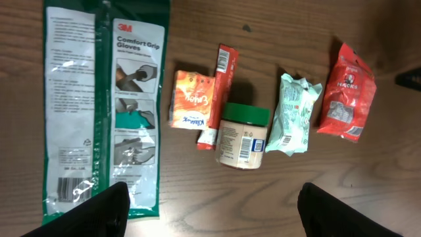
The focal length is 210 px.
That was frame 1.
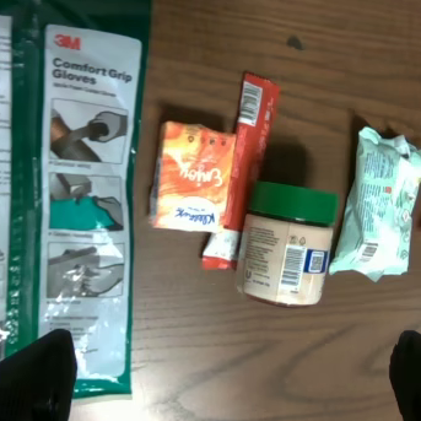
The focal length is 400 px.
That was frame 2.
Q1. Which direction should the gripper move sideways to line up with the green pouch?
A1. left

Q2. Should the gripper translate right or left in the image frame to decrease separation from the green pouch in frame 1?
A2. left

